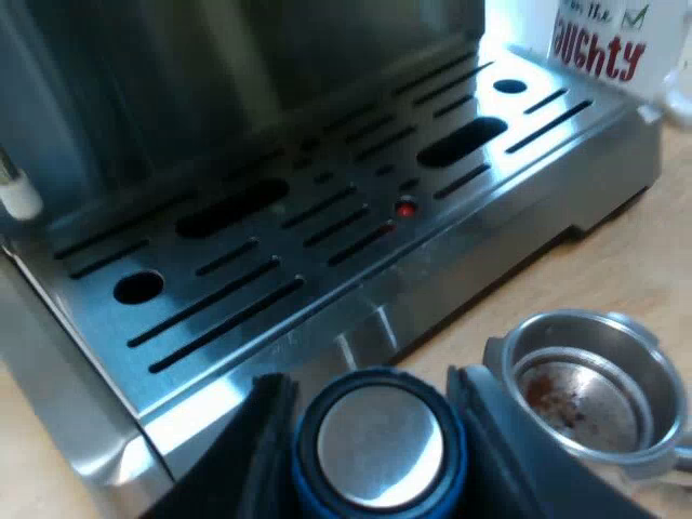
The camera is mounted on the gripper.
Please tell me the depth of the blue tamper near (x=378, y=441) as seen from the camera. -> 9.7 centimetres
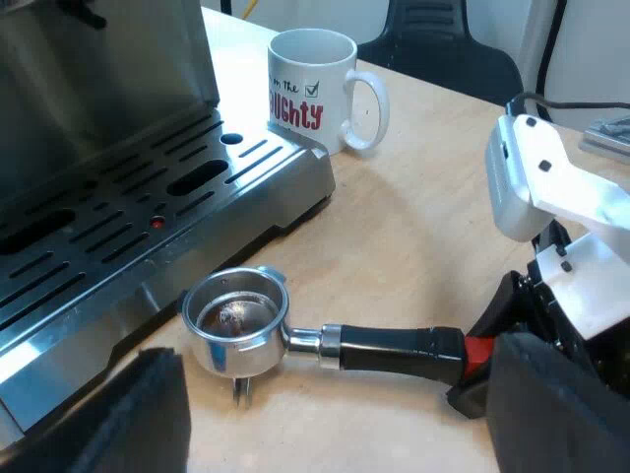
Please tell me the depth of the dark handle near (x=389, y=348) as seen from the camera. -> 34.1 centimetres
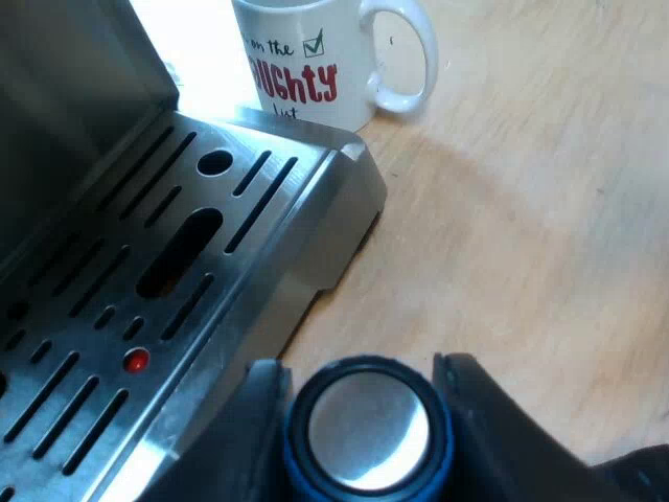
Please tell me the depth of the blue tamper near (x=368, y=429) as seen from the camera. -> 9.7 centimetres
